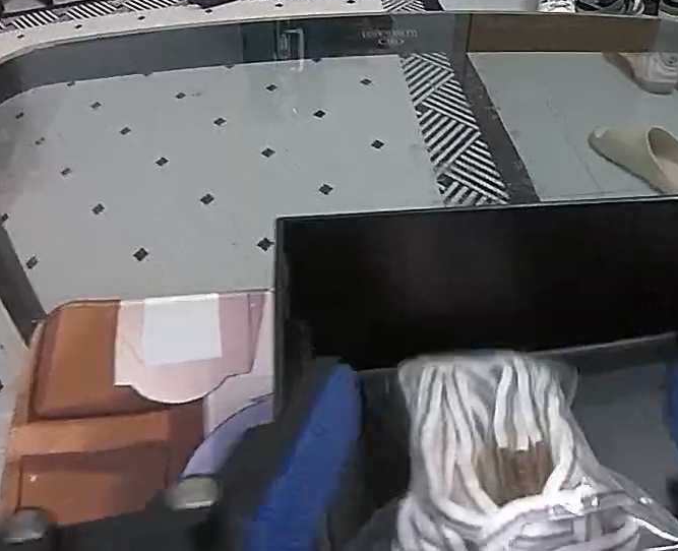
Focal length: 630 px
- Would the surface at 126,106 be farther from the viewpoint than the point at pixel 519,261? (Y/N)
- Y.
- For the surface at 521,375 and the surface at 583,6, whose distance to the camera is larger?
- The surface at 583,6.
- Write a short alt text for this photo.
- A bundle of white cord in clear plastic sits beside a dark rectangular object, with a patterned tile floor behind.
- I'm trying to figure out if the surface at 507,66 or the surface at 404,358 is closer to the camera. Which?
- The surface at 404,358.
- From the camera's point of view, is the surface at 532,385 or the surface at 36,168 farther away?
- The surface at 36,168.
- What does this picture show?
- It shows a close view of a bagged bundle of white cord, a black rectangular panel, a brown and pink item and blue-and-black gripper parts, with a light tiled floor and some footwear beyond.
